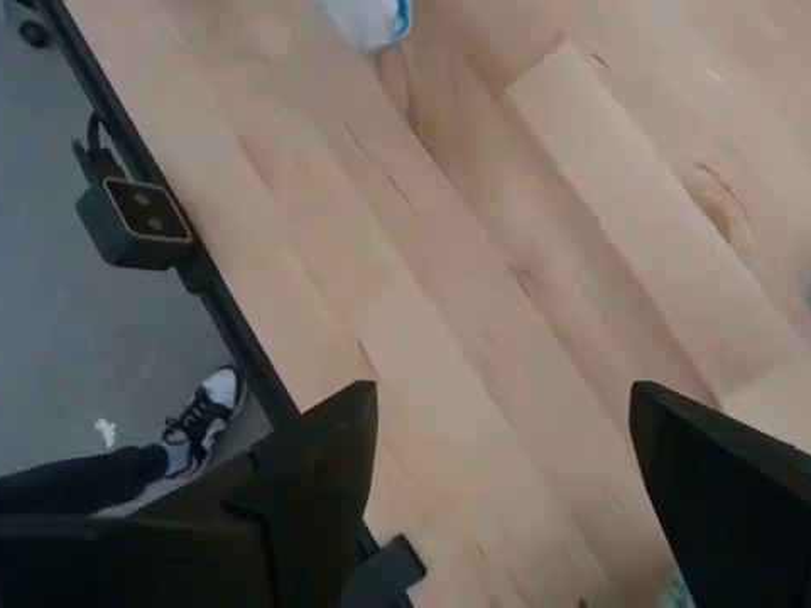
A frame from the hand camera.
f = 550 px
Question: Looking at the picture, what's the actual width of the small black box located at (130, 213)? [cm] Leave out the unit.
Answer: 6

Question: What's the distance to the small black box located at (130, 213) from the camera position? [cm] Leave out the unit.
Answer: 31

